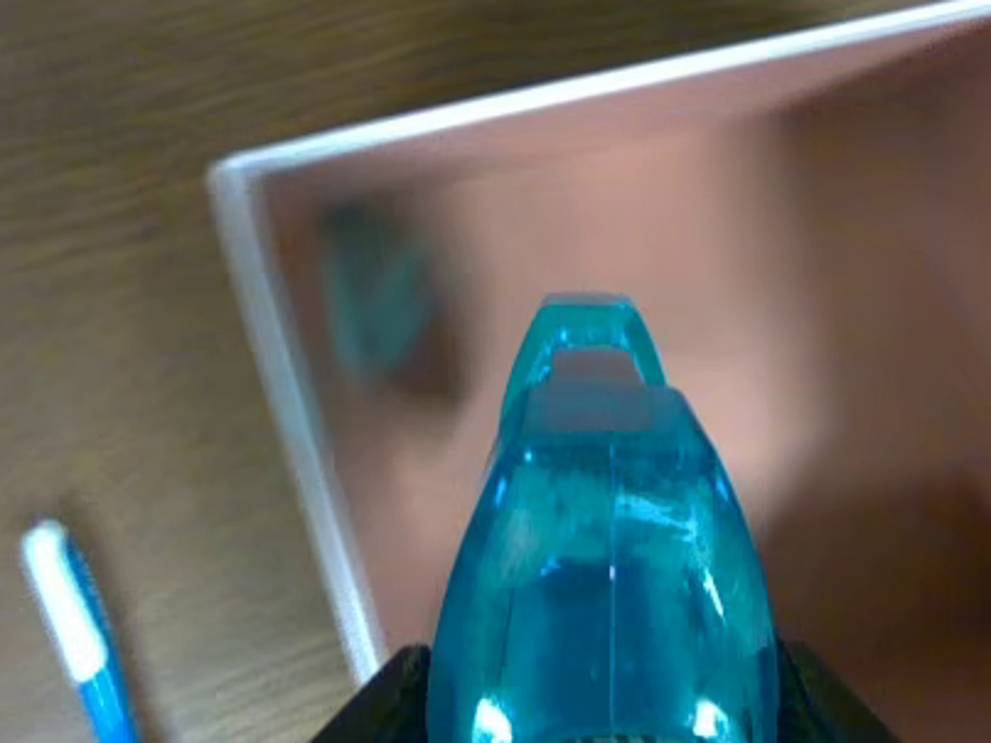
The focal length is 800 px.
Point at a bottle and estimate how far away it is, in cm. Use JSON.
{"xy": [606, 660], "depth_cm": 7.4}
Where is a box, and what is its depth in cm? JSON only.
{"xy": [847, 190], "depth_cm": 26.5}
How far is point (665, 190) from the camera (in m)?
0.260
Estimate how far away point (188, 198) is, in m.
0.243
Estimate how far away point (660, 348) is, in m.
0.267
